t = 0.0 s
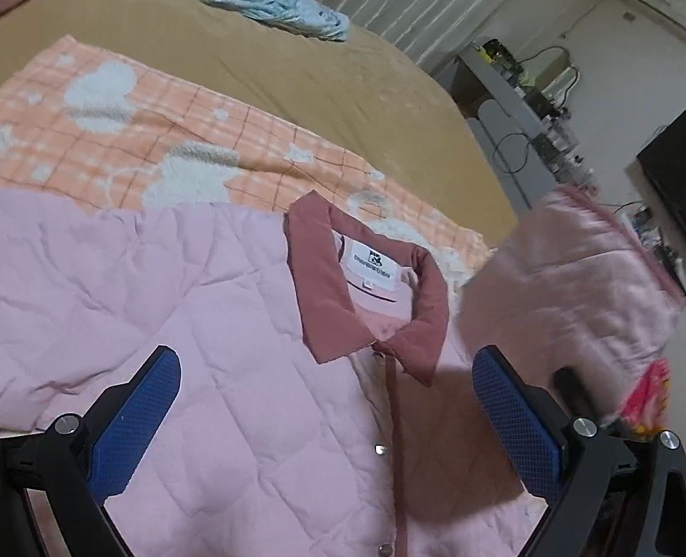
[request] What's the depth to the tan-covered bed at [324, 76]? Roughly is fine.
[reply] 681 millimeters
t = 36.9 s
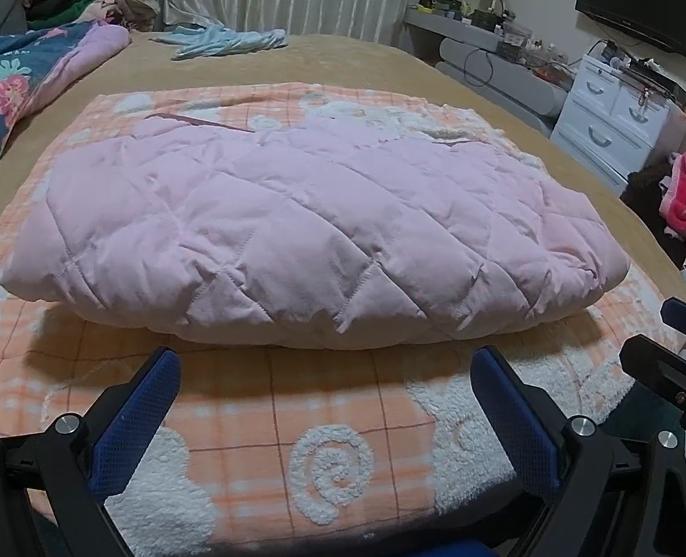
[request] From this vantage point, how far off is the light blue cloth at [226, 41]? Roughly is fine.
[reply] 1011 millimeters
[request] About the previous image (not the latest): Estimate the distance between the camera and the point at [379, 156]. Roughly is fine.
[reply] 625 millimeters
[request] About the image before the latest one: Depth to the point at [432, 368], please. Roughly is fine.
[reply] 392 millimeters
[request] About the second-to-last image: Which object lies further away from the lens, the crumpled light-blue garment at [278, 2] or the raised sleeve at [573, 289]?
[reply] The crumpled light-blue garment
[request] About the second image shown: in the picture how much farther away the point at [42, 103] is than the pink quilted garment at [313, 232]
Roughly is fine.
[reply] 287 millimeters
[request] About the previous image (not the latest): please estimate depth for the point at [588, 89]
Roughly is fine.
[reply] 1735 millimeters
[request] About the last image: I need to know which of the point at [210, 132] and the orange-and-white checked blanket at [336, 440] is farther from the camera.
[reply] The point at [210, 132]
